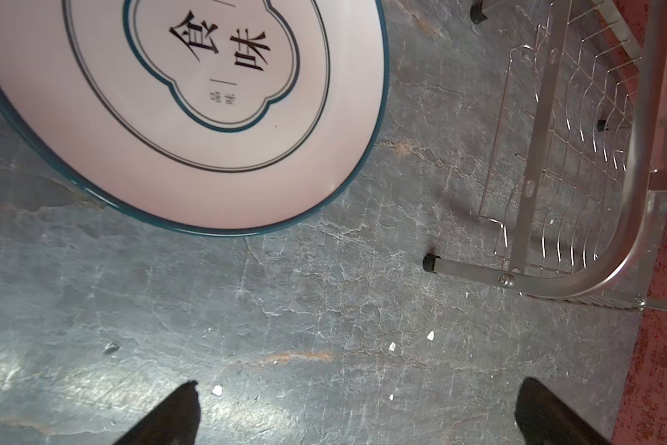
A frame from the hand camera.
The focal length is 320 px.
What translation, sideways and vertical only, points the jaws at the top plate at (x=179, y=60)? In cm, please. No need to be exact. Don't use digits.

Left nine centimetres, up eight centimetres

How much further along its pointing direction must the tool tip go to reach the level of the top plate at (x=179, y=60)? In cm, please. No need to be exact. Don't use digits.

Twelve centimetres

